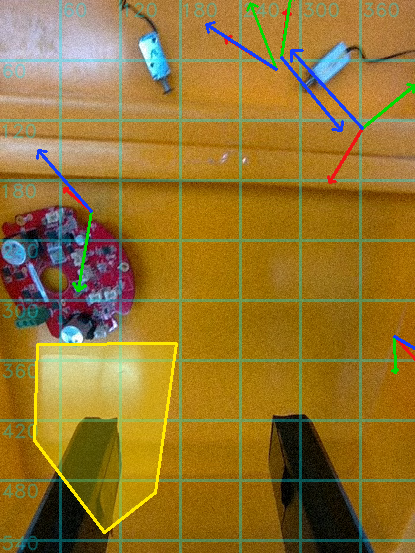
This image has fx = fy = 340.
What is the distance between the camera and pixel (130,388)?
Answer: The distance between the lens and pixel (130,388) is 10.5 in.
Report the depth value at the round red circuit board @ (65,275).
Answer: The camera is separated from the round red circuit board @ (65,275) by 8.6 in.
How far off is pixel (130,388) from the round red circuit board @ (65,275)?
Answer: Measured point to point, the round red circuit board @ (65,275) and pixel (130,388) are 4.2 in apart.
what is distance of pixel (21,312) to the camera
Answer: Seen from the camera, pixel (21,312) lies at a depth of 9.1 in.
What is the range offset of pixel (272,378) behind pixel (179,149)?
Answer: Subtracting the depth of pixel (179,149) from that of pixel (272,378) gives 5.0 in.
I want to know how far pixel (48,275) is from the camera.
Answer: Pixel (48,275) appears at a camera distance of 8.8 in.
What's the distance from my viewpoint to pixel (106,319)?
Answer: Pixel (106,319) has a depth from the camera of 9.1 in.
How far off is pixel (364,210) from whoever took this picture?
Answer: The z-distance from the camera to pixel (364,210) is 8.8 in.
